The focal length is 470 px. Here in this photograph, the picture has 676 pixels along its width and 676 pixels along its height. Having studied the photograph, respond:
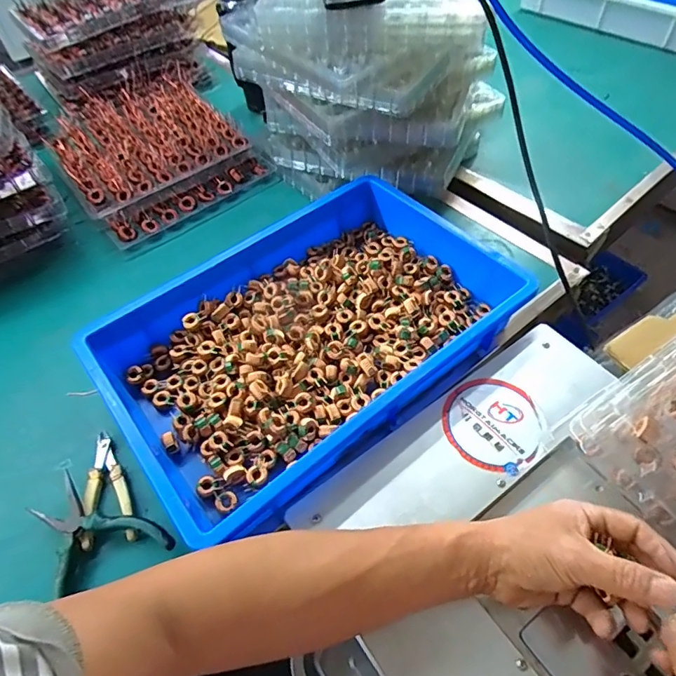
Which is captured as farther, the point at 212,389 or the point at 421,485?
the point at 212,389

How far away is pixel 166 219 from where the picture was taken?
73.0 cm

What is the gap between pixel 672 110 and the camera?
2.710ft

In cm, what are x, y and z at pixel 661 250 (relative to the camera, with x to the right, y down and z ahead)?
(110.0, -29.7, 159.4)

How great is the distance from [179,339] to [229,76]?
699 mm

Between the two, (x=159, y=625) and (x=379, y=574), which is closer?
(x=159, y=625)

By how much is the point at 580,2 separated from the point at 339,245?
2.909 feet

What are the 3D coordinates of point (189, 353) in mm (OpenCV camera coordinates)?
(-174, 18, 551)

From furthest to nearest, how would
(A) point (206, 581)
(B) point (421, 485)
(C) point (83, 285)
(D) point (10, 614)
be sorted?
(C) point (83, 285), (B) point (421, 485), (A) point (206, 581), (D) point (10, 614)

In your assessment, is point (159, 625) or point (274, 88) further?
point (274, 88)

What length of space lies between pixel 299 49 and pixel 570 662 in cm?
75.6

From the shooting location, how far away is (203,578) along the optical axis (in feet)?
1.073

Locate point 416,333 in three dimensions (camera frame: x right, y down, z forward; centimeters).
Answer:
(9.2, -0.5, 54.5)

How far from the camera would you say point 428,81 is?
0.616m

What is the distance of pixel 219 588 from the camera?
323mm

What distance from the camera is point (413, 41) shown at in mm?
568

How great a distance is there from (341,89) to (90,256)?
0.427 m

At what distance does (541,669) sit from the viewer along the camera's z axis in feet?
1.155

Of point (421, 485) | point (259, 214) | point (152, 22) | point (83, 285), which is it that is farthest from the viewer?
point (152, 22)

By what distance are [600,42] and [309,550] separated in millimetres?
1114

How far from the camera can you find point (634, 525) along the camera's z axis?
13.62 inches

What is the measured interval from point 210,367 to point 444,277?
1.010 feet

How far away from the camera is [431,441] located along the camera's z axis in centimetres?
45.2
